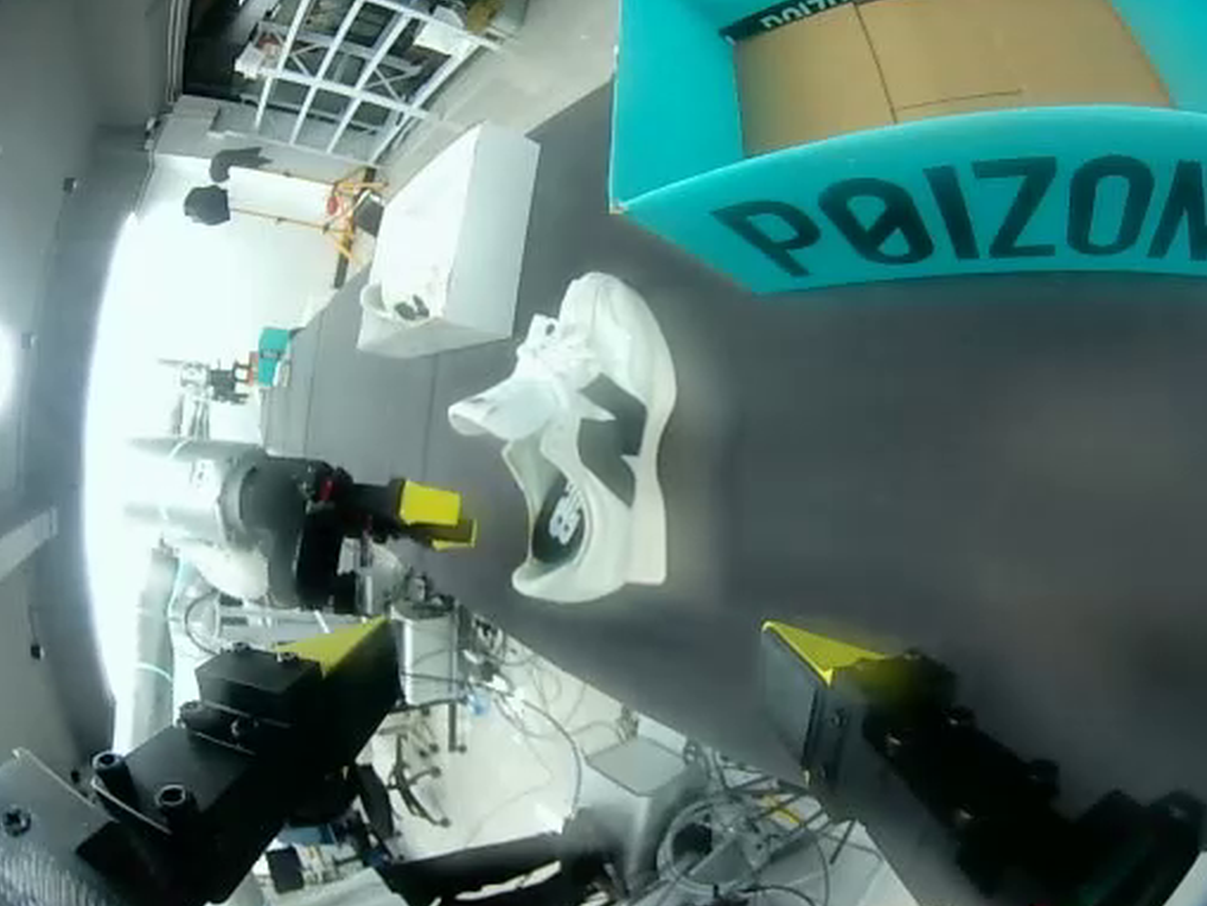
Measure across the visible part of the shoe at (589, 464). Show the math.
Physical size ≈ 24.1 cm
Opposite edges: (533, 319), (635, 582)
Size in pixels = √((635 − 533)² + (582 − 319)²) = 282 px
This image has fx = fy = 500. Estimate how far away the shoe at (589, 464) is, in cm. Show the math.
Depth = focal length × physical size / size in pixels = 500 × 24.1 / 282 = 42.7 cm
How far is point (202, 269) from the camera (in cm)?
342.5
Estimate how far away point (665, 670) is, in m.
0.41
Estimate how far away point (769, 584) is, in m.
0.34
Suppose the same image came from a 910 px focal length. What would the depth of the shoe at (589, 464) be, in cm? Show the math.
Depth = focal length × physical size / size in pixels = 910 × 24.1 / 282 = 77.8 cm
